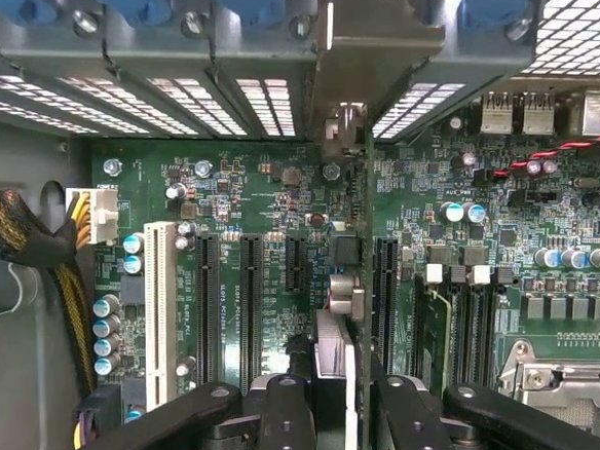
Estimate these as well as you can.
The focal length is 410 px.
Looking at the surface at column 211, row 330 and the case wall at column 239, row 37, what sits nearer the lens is the case wall at column 239, row 37.
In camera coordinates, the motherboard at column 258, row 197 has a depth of 18.7 cm.
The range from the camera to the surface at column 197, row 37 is 7.6 cm.
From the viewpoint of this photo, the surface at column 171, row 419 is 8.8 cm away.
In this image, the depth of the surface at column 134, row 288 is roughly 18.6 cm.
